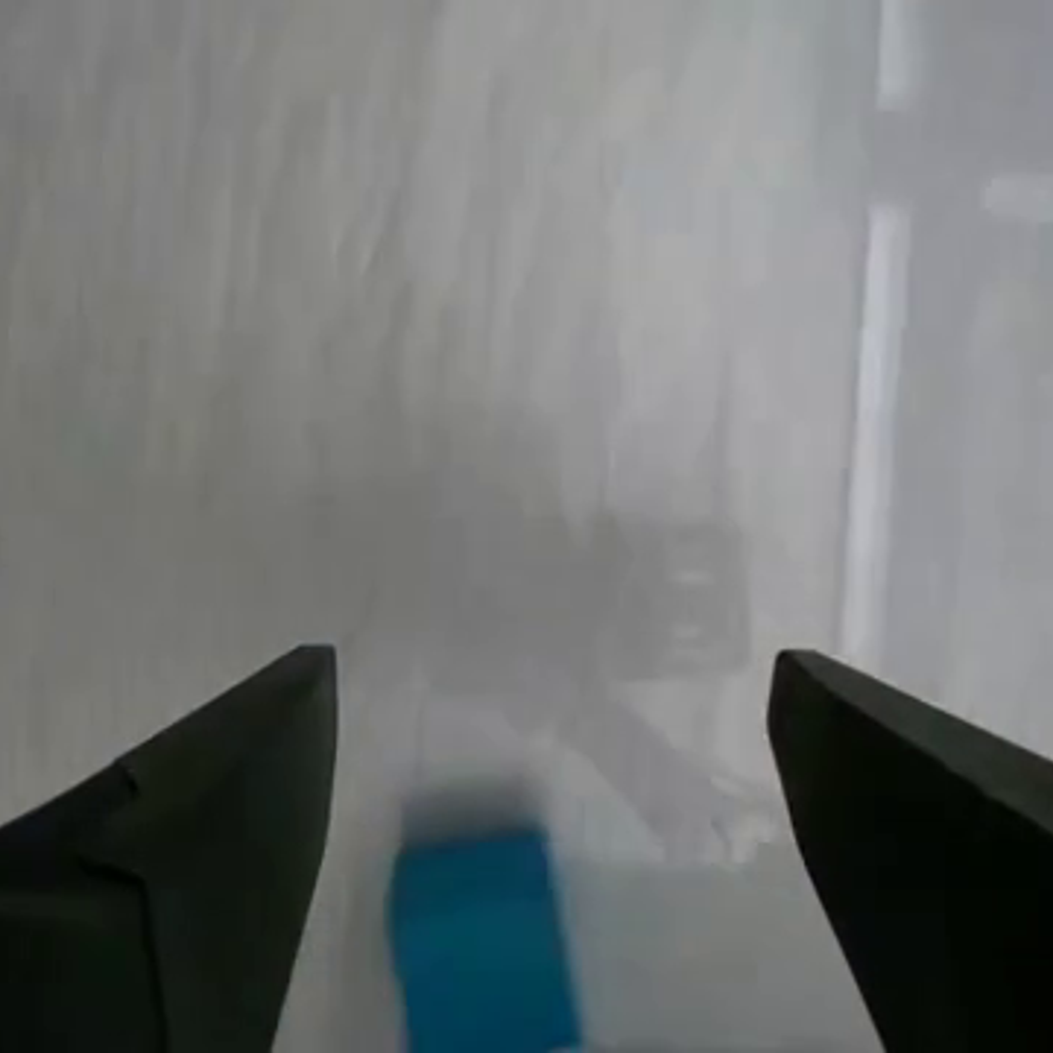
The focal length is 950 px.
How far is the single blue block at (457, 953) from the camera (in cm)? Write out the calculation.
True span: about 3.0 cm
Edges: (397, 964), (559, 936)
Apparent span = sqrt((559 - 397)^2 + (964 - 936)^2) = 164 px
Distance from the camera = focal length * true span / apparent span = 950 * 3.0 / 164 = 17.4 cm
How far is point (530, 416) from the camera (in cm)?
19.2
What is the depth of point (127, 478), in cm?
19.6
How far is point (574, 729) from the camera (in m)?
0.198
